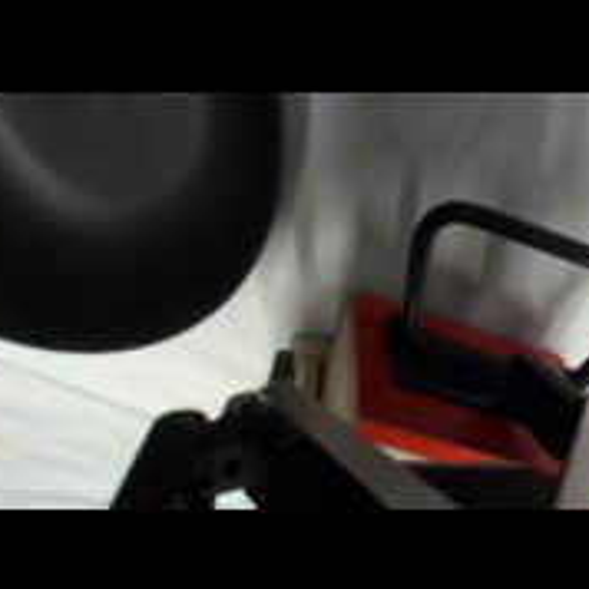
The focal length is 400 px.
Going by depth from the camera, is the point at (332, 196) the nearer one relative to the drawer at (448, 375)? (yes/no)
No
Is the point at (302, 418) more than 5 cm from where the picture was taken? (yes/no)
Yes
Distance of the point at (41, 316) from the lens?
17.7 cm
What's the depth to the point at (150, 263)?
19.5 cm
